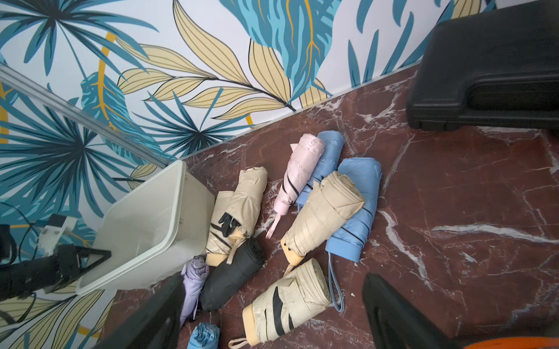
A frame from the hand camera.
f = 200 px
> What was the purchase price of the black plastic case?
The price of the black plastic case cannot be determined from the photo.
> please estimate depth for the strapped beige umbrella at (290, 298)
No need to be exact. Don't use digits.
twelve inches
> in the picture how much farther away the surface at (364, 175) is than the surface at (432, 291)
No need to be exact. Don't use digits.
three inches
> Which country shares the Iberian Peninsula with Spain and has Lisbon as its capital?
Portugal shares the Iberian Peninsula with Spain and has Lisbon as its capital.
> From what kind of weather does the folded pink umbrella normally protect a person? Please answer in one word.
Rain
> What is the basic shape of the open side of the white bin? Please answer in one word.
Rectangular
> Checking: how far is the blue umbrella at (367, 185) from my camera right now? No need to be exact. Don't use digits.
thirteen inches
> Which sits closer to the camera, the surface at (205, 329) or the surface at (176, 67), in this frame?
the surface at (205, 329)
